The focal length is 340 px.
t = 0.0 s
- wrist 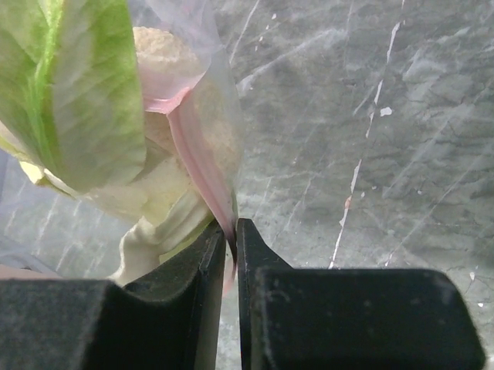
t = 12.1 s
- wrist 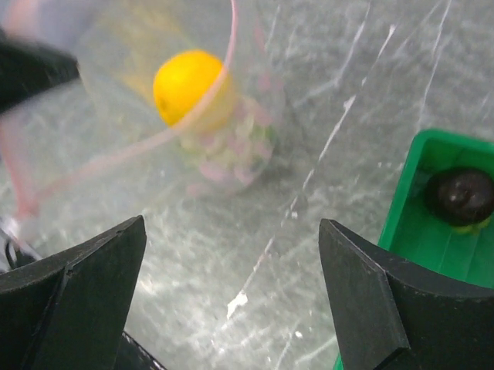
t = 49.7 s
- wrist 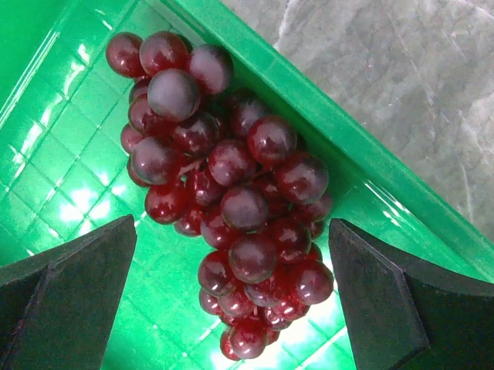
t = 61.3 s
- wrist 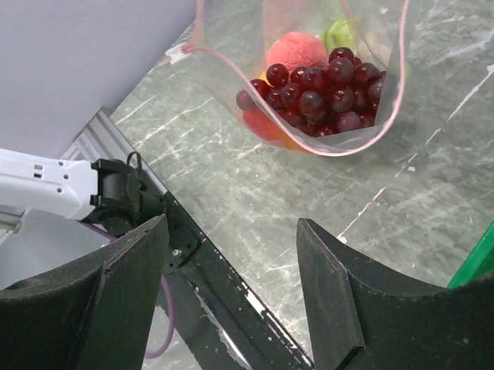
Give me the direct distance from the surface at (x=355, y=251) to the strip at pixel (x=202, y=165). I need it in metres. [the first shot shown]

About 0.168 m

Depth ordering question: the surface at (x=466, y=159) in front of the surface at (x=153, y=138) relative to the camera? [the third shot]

No

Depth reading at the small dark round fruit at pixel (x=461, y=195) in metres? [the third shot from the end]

About 0.327 m

